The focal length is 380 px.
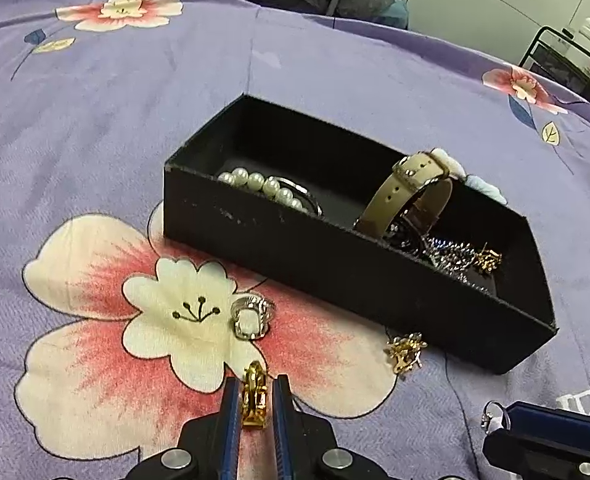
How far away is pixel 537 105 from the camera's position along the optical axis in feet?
1.512

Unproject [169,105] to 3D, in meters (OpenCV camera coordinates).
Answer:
(-0.090, -0.103, 0.259)

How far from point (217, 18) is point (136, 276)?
409 millimetres

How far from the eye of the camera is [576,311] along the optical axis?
0.730ft

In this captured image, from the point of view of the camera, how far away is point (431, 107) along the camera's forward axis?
385mm

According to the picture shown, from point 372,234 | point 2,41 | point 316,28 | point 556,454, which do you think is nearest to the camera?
point 556,454

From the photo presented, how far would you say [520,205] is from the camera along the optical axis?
29.8cm

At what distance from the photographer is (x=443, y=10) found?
45.80 inches

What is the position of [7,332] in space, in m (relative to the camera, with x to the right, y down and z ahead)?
(-0.114, 0.033, 0.115)

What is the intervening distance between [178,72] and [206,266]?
0.215 metres

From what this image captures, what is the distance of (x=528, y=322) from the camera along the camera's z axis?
0.146 meters

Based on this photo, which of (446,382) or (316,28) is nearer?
(446,382)

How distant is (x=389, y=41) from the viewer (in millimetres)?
495

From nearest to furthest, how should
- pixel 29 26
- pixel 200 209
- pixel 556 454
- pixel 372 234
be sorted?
pixel 556 454
pixel 200 209
pixel 372 234
pixel 29 26

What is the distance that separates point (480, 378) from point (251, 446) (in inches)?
4.83

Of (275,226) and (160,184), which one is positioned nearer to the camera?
(275,226)

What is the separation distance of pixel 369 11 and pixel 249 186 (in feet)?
2.403

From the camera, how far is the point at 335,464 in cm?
7.2

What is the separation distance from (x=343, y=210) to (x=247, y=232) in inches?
3.27

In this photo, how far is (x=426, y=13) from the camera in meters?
1.192

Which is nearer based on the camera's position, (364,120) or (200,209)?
(200,209)

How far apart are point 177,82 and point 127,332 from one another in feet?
0.749

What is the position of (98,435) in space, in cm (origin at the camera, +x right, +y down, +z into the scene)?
(-6.7, 6.6, 10.4)
